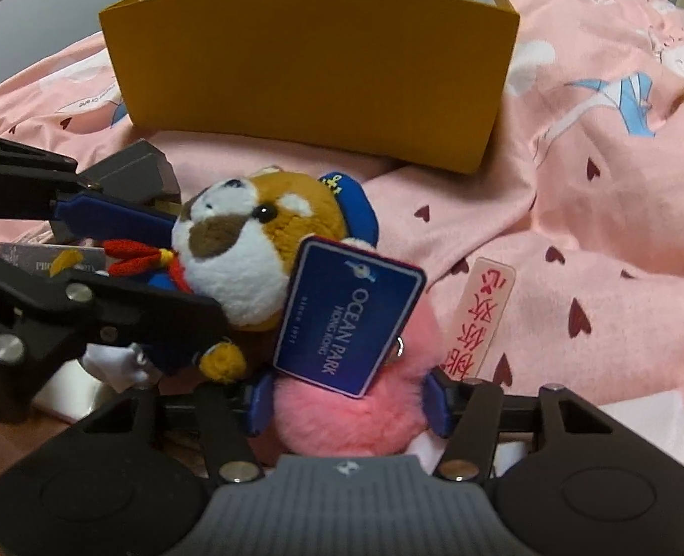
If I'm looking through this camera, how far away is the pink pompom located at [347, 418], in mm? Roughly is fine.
104

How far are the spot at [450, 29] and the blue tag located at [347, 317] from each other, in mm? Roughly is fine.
171

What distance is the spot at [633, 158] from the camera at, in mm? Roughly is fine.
160

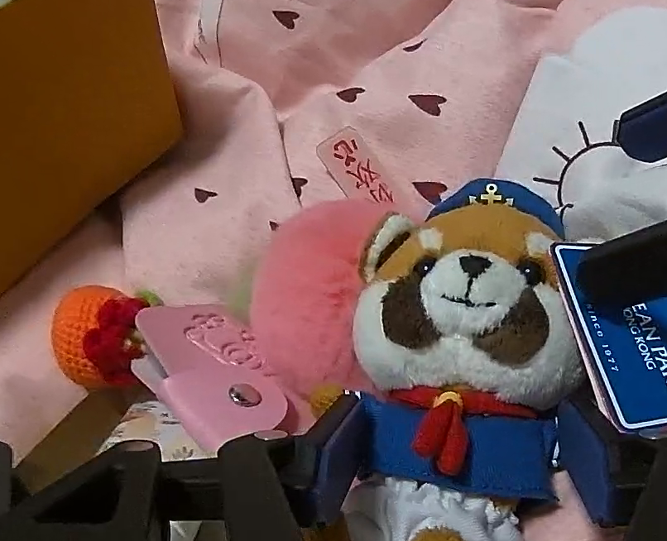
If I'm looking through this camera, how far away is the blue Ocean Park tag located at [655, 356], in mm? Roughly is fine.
124

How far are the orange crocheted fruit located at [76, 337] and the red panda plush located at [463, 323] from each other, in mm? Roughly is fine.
147

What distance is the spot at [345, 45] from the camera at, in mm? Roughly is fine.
300

